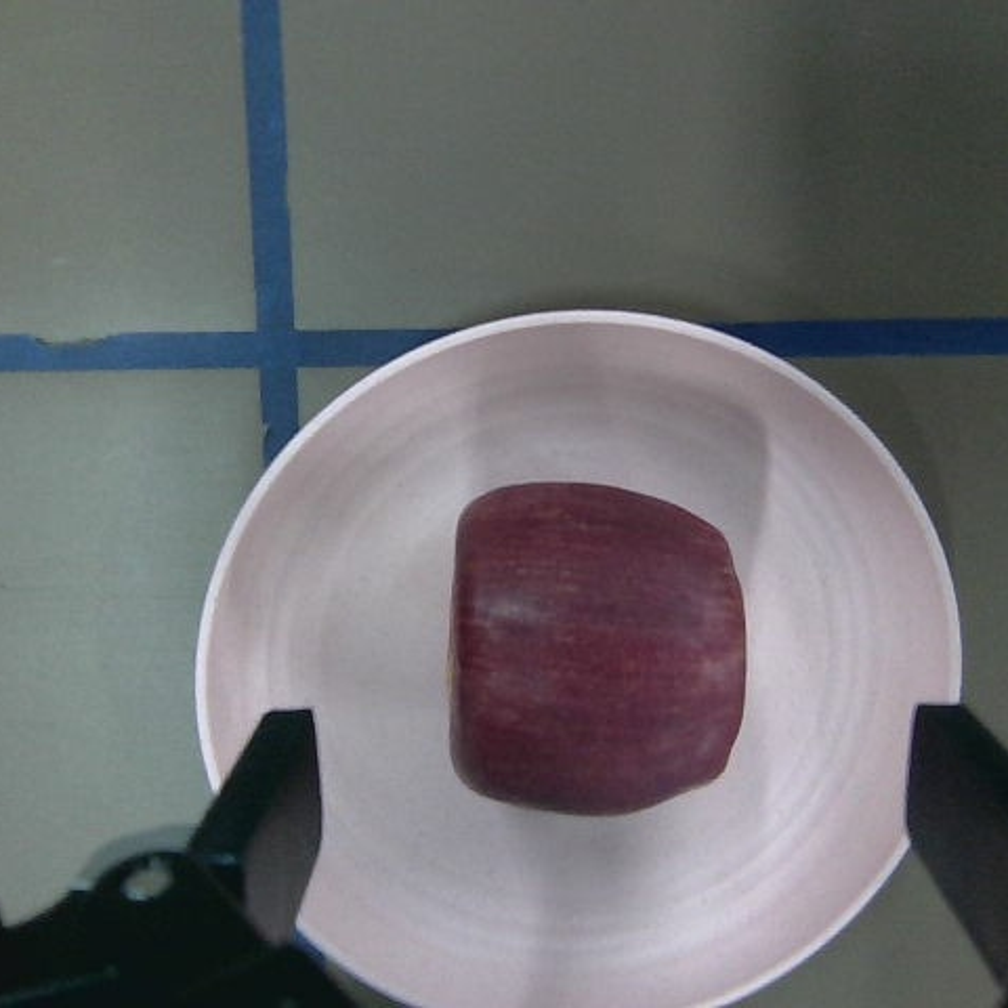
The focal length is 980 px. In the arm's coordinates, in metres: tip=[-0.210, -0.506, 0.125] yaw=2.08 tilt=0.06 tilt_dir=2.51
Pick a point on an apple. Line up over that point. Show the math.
Apple: at (597, 639)
Where the gripper would land: (591, 662)
Gap right in the picture ≈ 0.001 m
Gap up in the picture ≈ 0.004 m
Picture right, in the arm's axes = (cos(yaw), sin(yaw)) = (cos(2.08), sin(2.08)) = (-0.487, 0.873)
Picture up, in the arm's axes = (-sin(yaw), cos(yaw)) = (-0.873, -0.487)
Move = gap right * picture right + gap up * picture up = 0.001 * (-0.487, 0.873) + 0.004 * (-0.873, -0.487) = (-0.004, -0.001) m
New position = tip + move = (-0.210, -0.506) + (-0.004, -0.001) = (-0.214, -0.507) m
Distance to move = sqrt((-0.004)^2 + (-0.001)^2) = 0.004 m
Lined up before moving (within 0.02 m)? 0.004 < 0.02, so yes
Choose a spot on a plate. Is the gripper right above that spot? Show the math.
Plate: at (358, 544)
Where the gripper would land: (591, 662)
Gap right in the picture ≈ -0.056 m
Gap up in the picture ≈ 0.009 m
Picture right, in the arm's axes = (cos(yaw), sin(yaw)) = (cos(2.08), sin(2.08)) = (-0.487, 0.873)
Picture up, in the arm's axes = (-sin(yaw), cos(yaw)) = (-0.873, -0.487)
Move = gap right * picture right + gap up * picture up = -0.056 * (-0.487, 0.873) + 0.009 * (-0.873, -0.487) = (0.019, -0.053) m
New position = tip + move = (-0.210, -0.506) + (0.019, -0.053) = (-0.191, -0.559) m
Distance to move = sqrt(0.019^2 + (-0.053)^2) = 0.056 m
Lined up (within 0.02 m)? 0.056 >= 0.02, so no
